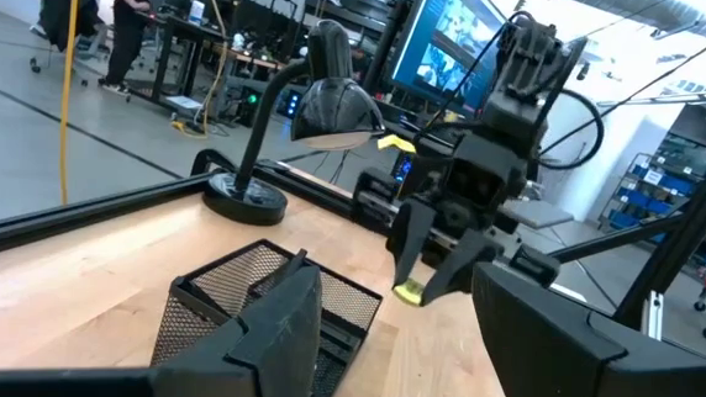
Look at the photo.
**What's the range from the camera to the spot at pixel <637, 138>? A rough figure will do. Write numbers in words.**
Fourteen feet

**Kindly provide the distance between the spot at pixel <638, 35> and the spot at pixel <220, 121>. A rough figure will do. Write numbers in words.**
Fourteen feet

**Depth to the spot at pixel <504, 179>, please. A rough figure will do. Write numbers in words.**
One foot

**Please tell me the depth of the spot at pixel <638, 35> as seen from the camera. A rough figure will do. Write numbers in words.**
Thirteen feet

